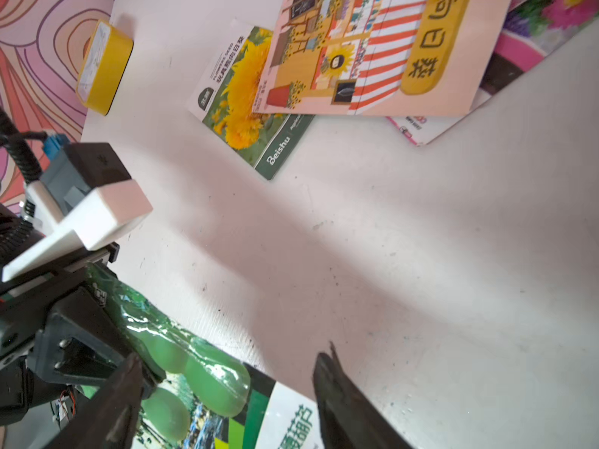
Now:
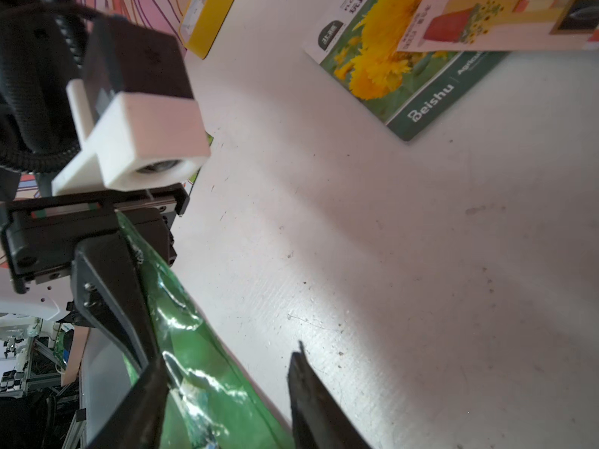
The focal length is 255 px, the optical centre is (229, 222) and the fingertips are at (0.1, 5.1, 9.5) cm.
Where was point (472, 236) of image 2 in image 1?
[319, 246]
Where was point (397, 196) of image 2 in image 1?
[270, 223]
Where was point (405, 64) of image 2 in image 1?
[259, 122]
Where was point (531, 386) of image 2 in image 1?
[369, 347]
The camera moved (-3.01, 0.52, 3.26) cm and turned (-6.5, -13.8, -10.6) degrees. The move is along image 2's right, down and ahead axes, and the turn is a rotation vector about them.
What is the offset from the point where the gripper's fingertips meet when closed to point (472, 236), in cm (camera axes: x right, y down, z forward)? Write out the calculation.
Same point in image 1: (319, 246)
Lens distortion: small
Without the rotation = (319, 246) rotated by (6.5, 13.8, 10.6) degrees = (390, 242)
Parallax in x = 390 − 472 = -82 px
Pixels from centre = 390 − 229 = 161 px
Depth = (focal length × move right − pixels from centre × move ahead) / parallax = (255 × (-3.01) − 161 × 3.26) / (-82) = (-767.55 − 524.86) / (-82) = -1292.41 / (-82) = 15.8 cm
Right of the camera = (x − centre x) × depth / focal length = (472 − 229) × 15.8 / 255 = 15.1 cm
Down from the camera = (y − centre y) × depth / focal length = (236 − 222) × 15.8 / 255 = 0.9 cm
From the fingertips = (right, down, depth) − fingertips = (15.1, 0.9, 15.8) − (0.1, 5.1, 9.5) = (15.0, -4.2, 6.3) cm
Between the fingers? no
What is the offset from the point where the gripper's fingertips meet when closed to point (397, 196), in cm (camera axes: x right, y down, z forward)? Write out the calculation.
Same point in image 1: (270, 223)
Lens distortion: small
Without the rotation = (270, 223) rotated by (6.5, 13.8, 10.6) degrees = (339, 207)
Parallax in x = 339 − 397 = -58 px
Pixels from centre = 339 − 229 = 110 px
Depth = (focal length × move right − pixels from centre × move ahead) / parallax = (255 × (-3.01) − 110 × 3.26) / (-58) = (-767.55 − 358.6) / (-58) = -1126.15 / (-58) = 19.4 cm
Right of the camera = (x − centre x) × depth / focal length = (397 − 229) × 19.4 / 255 = 12.8 cm
Down from the camera = (y − centre y) × depth / focal length = (196 − 222) × 19.4 / 255 = -2.0 cm
From the fingertips = (right, down, depth) − fingertips = (12.8, -2.0, 19.4) − (0.1, 5.1, 9.5) = (12.7, -7.1, 9.9) cm
Between the fingers? no
